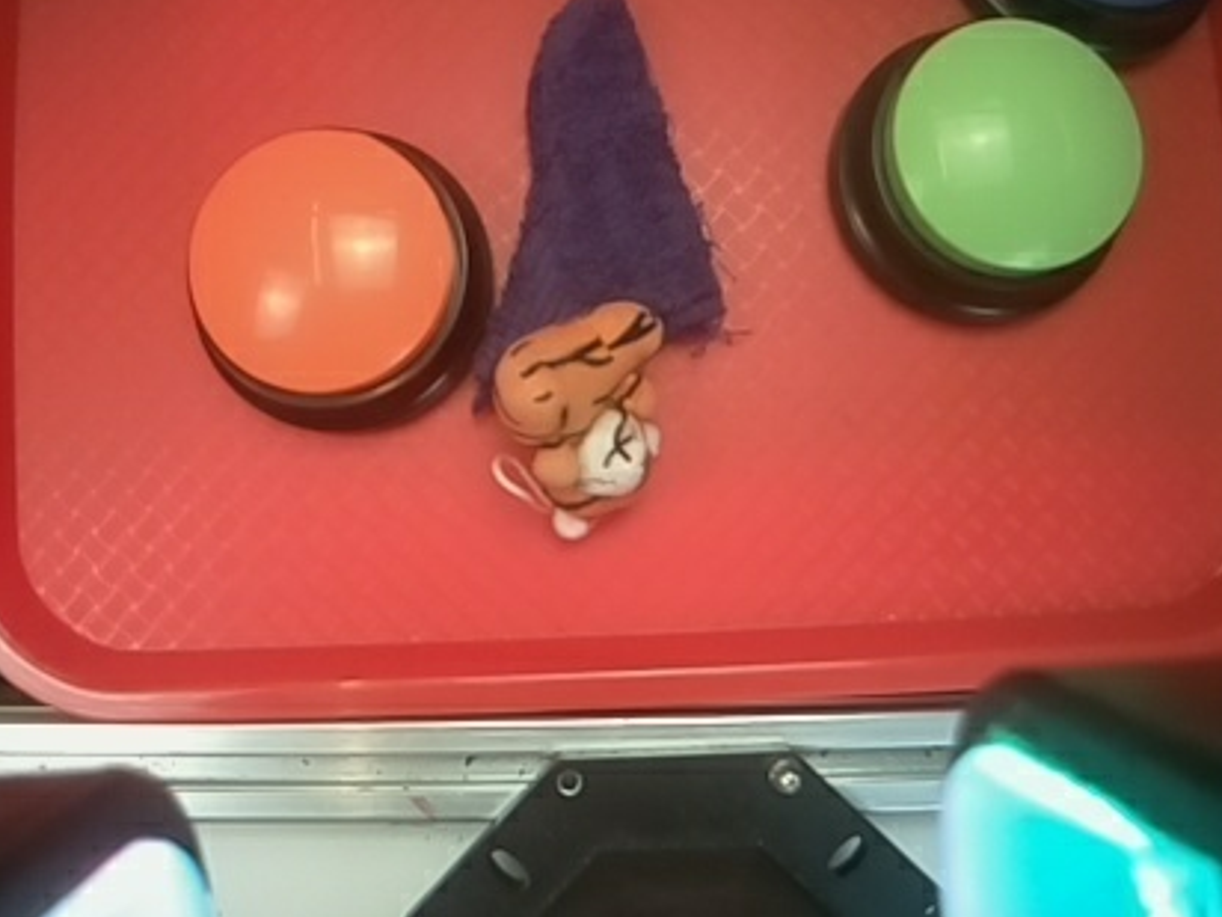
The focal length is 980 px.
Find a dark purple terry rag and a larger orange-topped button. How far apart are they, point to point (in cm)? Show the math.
Dark purple terry rag: at (609, 167), depth: about 28.0 cm
Larger orange-topped button: at (321, 256), depth: about 25.8 cm
Offset in the image plane: about 8.2 cm
Depth offset = 28.0 - 25.8 = 2.2 cm
Distance = sqrt(offset in the image plane^2 + depth offset^2) = sqrt(8.2^2 + 2.2^2) = 8.5 cm
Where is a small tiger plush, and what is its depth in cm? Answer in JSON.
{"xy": [579, 393], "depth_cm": 25.2}
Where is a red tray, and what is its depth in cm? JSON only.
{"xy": [879, 494], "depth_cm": 29.1}
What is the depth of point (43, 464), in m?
0.287
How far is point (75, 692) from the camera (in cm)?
27.6
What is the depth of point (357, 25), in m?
0.297
